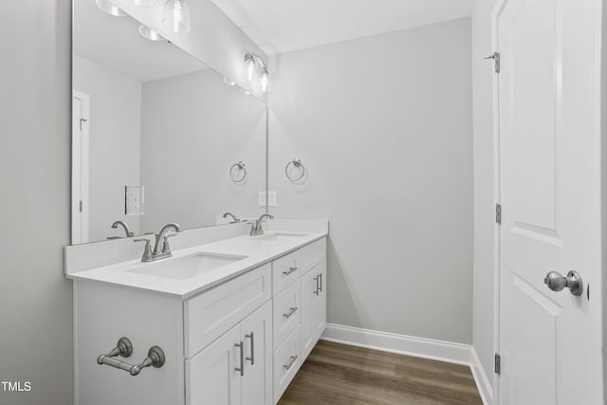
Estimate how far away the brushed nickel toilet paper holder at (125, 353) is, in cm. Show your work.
Endpoints: (96, 361), (165, 355)
Actual size: about 22.1 cm
Size in pixels = sqrt((165 - 96)^2 + (361 - 355)^2) = 69 px
Focal length: about 280 px
Depth = focal length * actual size / size in pixels = 280 * 22.1 / 69 = 89.7 cm
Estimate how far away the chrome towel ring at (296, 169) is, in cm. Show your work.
Endpoints: (295, 158), (295, 183)
Actual size: about 20.7 cm
Size in pixels = 183 - 158 = 25 px
Depth = focal length * actual size / size in pixels = 280 * 20.7 / 25 = 231.8 cm
